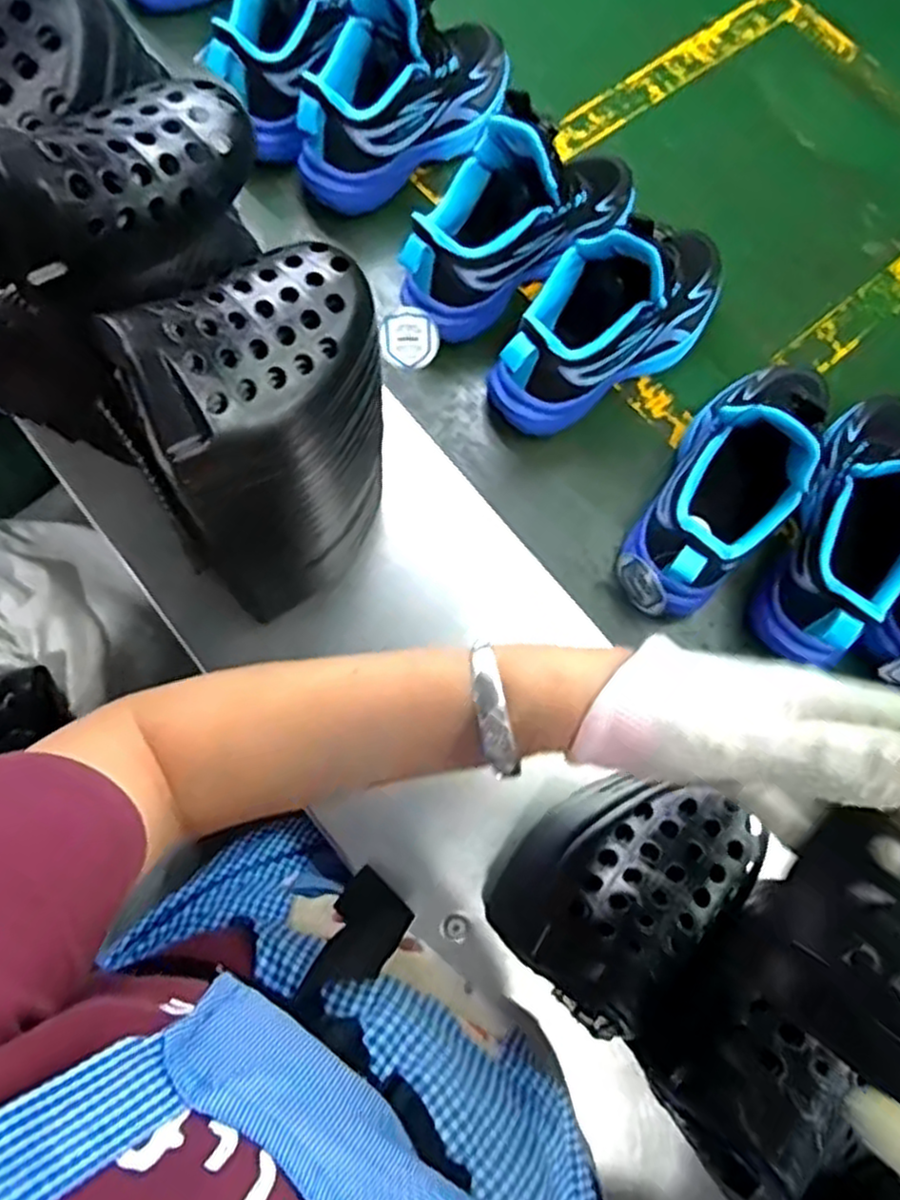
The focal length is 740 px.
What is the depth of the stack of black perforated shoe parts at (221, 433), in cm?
43.5
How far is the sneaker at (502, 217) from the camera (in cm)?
59.0
